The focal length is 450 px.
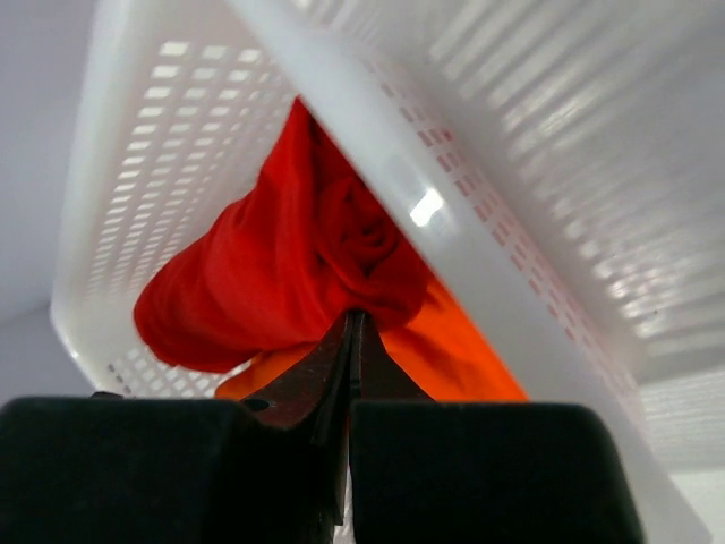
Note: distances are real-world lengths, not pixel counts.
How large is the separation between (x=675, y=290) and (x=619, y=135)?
6.6cm

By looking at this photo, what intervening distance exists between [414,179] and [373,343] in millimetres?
43

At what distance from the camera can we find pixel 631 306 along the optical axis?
0.612ft

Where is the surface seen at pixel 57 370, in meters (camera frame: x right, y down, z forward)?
(-0.462, 0.147, 0.647)

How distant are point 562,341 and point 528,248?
0.090m

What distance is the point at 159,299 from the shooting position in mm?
283

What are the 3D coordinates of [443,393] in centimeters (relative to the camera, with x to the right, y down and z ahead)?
(3.1, 5.4, 19.4)

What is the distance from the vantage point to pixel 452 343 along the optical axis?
0.187 meters

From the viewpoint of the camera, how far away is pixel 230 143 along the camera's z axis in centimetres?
21.6

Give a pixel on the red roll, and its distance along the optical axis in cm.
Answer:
[259, 272], 18.7 cm

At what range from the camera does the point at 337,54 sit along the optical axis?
9.7 centimetres

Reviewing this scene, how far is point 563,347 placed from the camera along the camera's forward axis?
106mm

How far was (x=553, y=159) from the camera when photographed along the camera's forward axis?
0.586 ft

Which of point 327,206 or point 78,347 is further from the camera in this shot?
point 78,347

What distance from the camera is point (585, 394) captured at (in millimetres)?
109

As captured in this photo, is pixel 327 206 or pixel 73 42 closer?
pixel 327 206

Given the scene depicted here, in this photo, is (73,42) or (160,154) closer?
(160,154)

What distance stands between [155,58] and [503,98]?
0.128m
